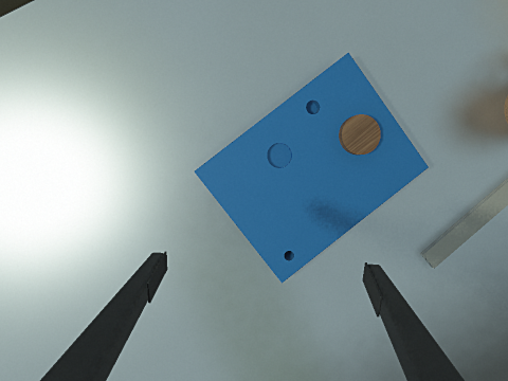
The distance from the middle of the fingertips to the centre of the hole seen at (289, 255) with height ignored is 6.0 cm.
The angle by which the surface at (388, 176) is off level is 0°.
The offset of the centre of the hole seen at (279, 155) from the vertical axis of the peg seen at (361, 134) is 7.6 cm.
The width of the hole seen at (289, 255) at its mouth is 1.0 cm.
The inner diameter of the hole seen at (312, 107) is 1.3 cm.
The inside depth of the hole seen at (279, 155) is 0.5 cm.
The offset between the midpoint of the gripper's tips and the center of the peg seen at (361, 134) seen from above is 13.3 cm.
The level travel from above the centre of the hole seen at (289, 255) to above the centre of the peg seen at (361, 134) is 13.0 cm.
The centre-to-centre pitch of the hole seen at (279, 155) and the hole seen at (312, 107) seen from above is 5.4 cm.
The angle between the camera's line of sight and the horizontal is 83°.
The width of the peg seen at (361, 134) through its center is 3.7 cm.
